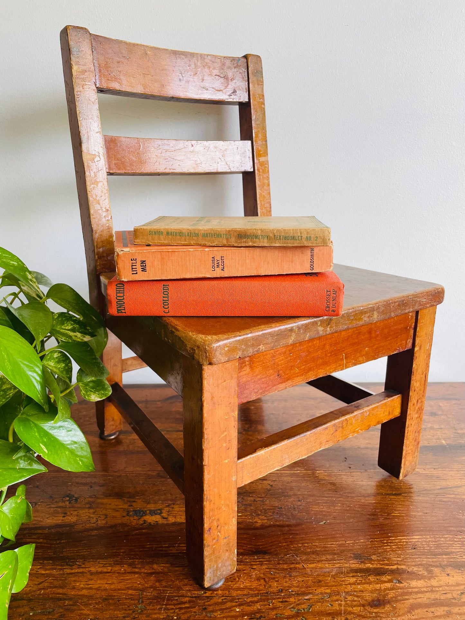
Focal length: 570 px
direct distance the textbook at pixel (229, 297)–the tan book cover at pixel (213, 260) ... 34 mm.
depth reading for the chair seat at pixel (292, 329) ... 497 mm.
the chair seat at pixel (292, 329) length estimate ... 291 mm.
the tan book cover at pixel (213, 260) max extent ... 184 mm.
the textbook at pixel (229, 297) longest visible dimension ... 203 mm.
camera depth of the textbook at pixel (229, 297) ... 497 mm.
